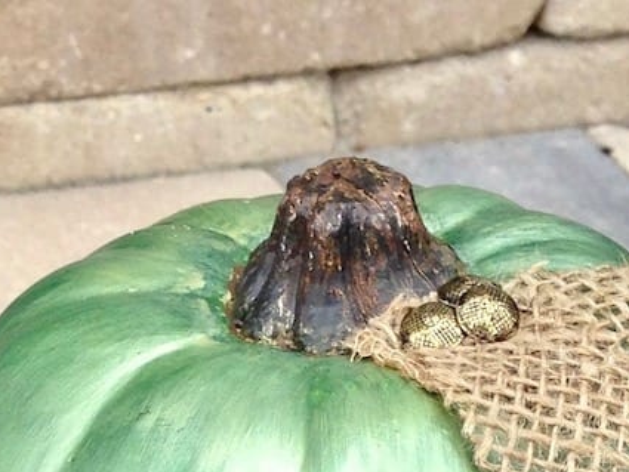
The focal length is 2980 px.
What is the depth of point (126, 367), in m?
0.777
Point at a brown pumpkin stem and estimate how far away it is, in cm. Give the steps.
Pixel: (338, 258)
Opposite edges: (234, 329), (415, 201)
Size in pixels = √((415 − 234)² + (329 − 201)²) = 222 px
Actual size ≈ 5.8 cm
Depth = focal length × actual size / size in pixels = 2980 × 5.8 / 222 = 77.9 cm
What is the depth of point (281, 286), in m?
0.784
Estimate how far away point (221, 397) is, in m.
0.753
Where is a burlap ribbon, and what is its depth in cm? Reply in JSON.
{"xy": [619, 423], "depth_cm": 76.2}
